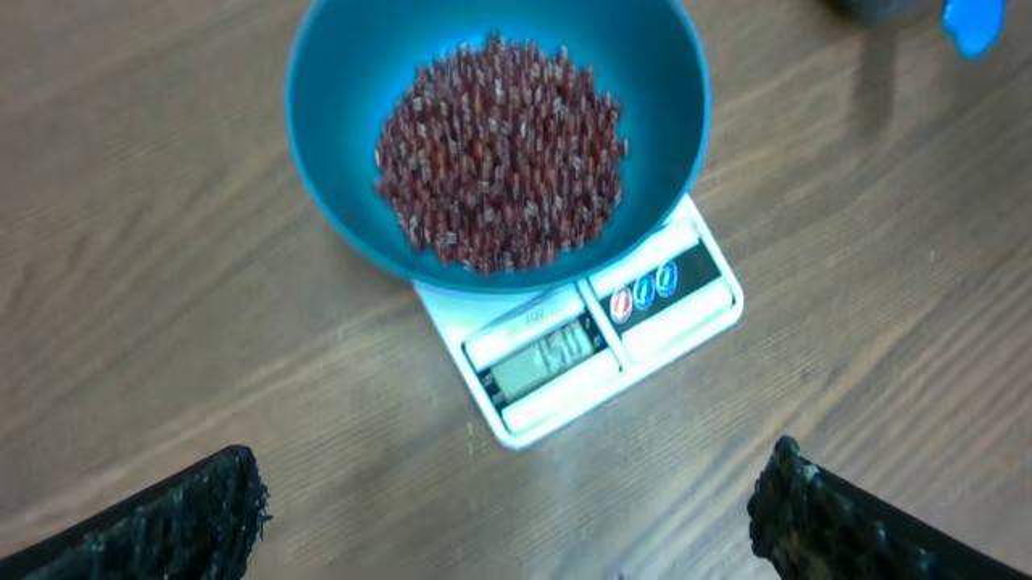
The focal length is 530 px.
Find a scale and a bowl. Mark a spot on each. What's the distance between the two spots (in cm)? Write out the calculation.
Scale: at (694, 306), depth ≈ 28.1 cm
Bowl: at (347, 97), depth ≈ 24.1 cm
Gap across the image ≈ 19.9 cm
Depth gap = 28.1 − 24.1 = 4.0 cm
Distance = √(gap across the image² + depth gap²) = √(19.9² + 4.0²) = 20.3 cm
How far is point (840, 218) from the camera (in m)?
0.309
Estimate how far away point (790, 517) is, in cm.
8.6
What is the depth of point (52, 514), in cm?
26.5
